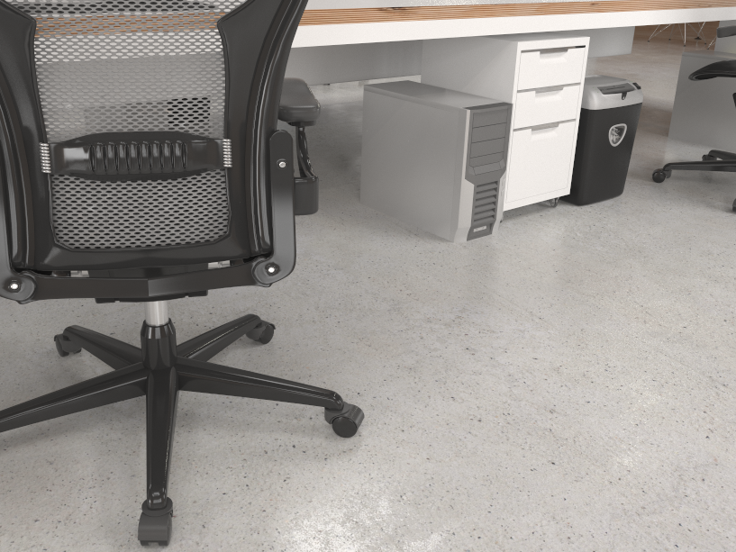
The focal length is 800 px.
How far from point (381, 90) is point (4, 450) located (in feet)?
5.82

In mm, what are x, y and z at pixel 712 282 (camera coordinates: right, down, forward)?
(1055, 19, 2450)

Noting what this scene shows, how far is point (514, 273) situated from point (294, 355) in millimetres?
846

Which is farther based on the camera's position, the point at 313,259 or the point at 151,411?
the point at 313,259

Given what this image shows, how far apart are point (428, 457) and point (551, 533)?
287 millimetres

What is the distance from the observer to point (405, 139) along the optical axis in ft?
9.09

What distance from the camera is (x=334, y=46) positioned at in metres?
3.22

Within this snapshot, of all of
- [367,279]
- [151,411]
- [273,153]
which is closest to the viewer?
[273,153]

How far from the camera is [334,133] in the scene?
414cm

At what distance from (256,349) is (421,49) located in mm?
2021

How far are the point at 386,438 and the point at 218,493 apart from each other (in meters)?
0.36

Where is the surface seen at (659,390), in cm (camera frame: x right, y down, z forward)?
(67, 26, 184)

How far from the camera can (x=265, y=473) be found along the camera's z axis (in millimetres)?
1516

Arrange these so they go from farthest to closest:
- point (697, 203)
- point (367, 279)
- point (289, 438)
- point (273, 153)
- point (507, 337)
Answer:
point (697, 203) > point (367, 279) > point (507, 337) > point (289, 438) > point (273, 153)

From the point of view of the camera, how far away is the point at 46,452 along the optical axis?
5.09 ft

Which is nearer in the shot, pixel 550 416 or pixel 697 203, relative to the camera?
pixel 550 416

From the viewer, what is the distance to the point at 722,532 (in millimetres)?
1407

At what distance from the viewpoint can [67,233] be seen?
1324 millimetres

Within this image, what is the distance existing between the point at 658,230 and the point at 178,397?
1.90 m

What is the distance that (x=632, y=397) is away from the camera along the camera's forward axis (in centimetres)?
181

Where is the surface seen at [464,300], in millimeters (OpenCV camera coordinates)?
(273, 69, 2268)

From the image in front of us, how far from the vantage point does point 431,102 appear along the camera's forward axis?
104 inches

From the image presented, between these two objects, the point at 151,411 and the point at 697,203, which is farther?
the point at 697,203
